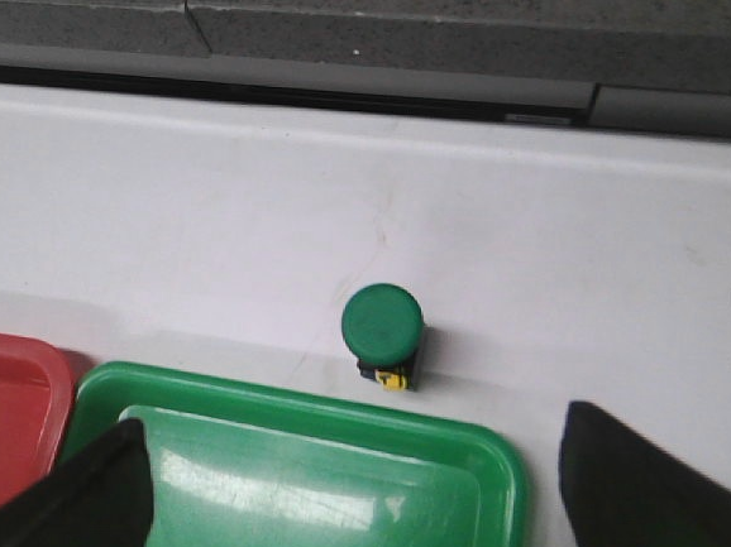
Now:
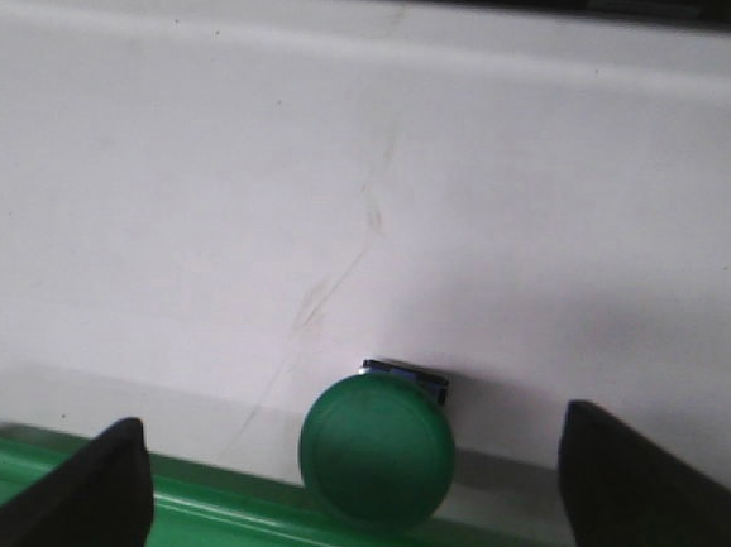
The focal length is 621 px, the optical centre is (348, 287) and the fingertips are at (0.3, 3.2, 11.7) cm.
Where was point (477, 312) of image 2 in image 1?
[446, 291]
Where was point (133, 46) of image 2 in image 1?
[234, 143]
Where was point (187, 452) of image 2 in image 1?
[260, 382]
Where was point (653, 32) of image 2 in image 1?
[543, 132]
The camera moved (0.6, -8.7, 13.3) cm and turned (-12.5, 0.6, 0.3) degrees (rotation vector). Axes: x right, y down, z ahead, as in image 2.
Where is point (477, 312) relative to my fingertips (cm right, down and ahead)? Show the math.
In image 1: (446, 291)
Lens distortion: small
Without the rotation = (446, 291) rotated by (12.5, -0.6, -0.3) degrees = (441, 153)
Shift in y = 153 - 312 = -159 px
Pixels from centre = 153 - 287 = -134 px
Depth = (focal length * move down - pixels from centre * move ahead) / shift = (621 * (-8.7) - (-134) * 13.3) / (-159) = (-5402.7 - (-1782.2)) / (-159) = -3620.5 / (-159) = 22.8 cm
Right of the camera = (x - centre x) * depth / focal length = (477 - 348) * 22.8 / 621 = 4.7 cm
Down from the camera = (y - centre y) * depth / focal length = (312 - 287) * 22.8 / 621 = 0.9 cm
From the fingertips = (right, down, depth) - fingertips = (4.7, 0.9, 22.8) - (0.3, 3.2, 11.7) = (4.4, -2.3, 11.1) cm
Is that point where the fingertips would close? no
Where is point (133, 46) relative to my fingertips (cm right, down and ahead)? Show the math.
In image 1: (234, 143)
Lens distortion: small
Without the rotation = (234, 143) rotated by (12.5, -0.6, -0.3) degrees = (217, -10)
Shift in x = 217 - 133 = 84 px
Pixels from centre = 217 - 348 = -131 px
Depth = (focal length * move right - pixels from centre * move ahead) / shift = (621 * 0.6 - (-131) * 13.3) / 84 = (372.6 - (-1742.3)) / 84 = 2114.9 / 84 = 25.2 cm
Right of the camera ~ -8.6 cm
Down from the camera ~ -9.6 cm
From the fingertips = (right, down, depth) - fingertips = (-8.6, -9.6, 25.2) - (0.3, 3.2, 11.7) = (-8.9, -12.8, 13.5) cm
Is that point where the fingertips would close? no
